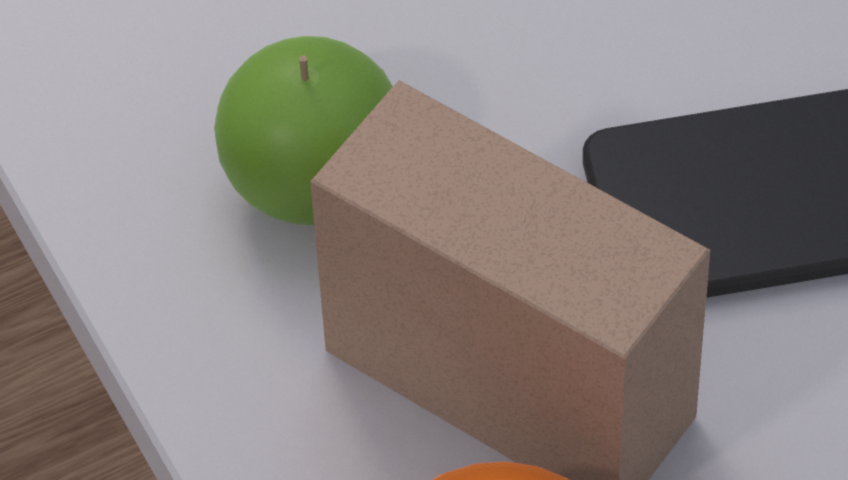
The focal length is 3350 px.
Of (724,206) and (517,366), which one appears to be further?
(724,206)

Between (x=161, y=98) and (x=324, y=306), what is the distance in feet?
0.404

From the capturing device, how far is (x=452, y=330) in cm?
102.1

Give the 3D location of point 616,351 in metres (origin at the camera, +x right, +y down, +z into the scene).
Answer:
(0.056, 0.032, 0.970)

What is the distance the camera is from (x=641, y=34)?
3.793ft

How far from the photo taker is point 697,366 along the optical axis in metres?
1.040

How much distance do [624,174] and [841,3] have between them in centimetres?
11.0

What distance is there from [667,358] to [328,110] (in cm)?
14.5

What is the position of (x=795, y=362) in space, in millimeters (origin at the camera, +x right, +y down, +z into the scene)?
(120, 39, 1080)

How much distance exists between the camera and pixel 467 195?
100.2cm

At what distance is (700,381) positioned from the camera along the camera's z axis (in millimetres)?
1076

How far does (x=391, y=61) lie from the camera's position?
45.36 inches

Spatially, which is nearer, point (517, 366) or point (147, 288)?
point (517, 366)

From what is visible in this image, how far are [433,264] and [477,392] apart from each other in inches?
2.39

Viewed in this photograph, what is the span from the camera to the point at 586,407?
1004 millimetres

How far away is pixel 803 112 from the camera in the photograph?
1.125 m

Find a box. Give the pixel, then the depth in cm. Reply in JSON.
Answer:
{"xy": [508, 293], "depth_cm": 98.2}

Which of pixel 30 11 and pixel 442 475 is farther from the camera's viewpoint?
pixel 30 11
